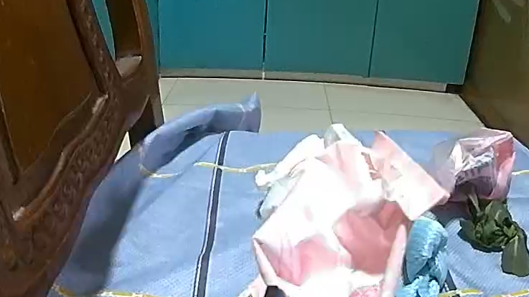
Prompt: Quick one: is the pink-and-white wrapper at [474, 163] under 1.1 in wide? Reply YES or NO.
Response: NO

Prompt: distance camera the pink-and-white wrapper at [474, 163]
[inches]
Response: 13.3 in

